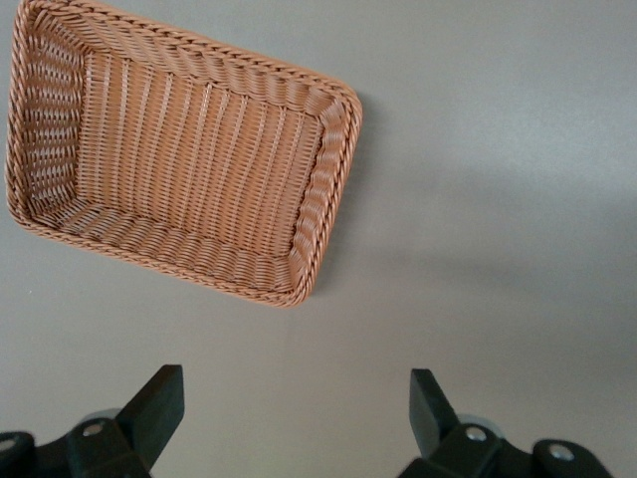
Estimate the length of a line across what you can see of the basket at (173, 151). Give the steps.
Real size ≈ 24.6 cm
Opposite edges: (131, 261), (200, 36)
Size in pixels = √((200 - 131)² + (261 - 36)²) = 235 px
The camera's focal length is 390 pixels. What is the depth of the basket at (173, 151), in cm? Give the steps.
Depth = focal length × real size / size in pixels = 390 × 24.6 / 235 = 40.8 cm
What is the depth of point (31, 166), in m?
0.417
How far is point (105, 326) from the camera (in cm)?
51.6
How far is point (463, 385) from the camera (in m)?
0.518
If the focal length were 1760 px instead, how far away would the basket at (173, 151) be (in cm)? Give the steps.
Depth = focal length × real size / size in pixels = 1760 × 24.6 / 235 = 184.2 cm
